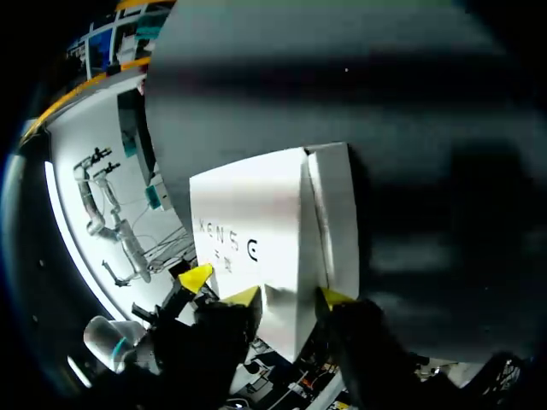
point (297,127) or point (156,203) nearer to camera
point (297,127)
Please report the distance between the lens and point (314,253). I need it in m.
0.101 m
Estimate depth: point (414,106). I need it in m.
0.063 m
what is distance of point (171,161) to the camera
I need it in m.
0.389 m
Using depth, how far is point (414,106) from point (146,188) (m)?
2.910 m
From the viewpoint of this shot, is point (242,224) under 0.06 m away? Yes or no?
no
